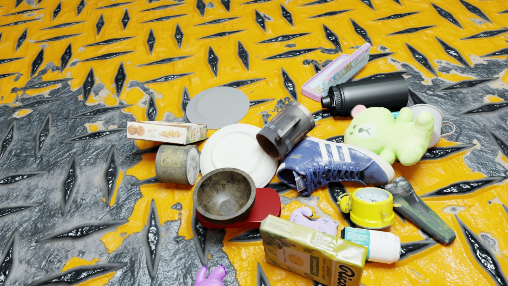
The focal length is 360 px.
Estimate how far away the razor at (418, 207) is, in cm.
70.0
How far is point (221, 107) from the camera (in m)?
1.004
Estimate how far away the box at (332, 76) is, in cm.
101.0
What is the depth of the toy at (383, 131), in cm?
79.6
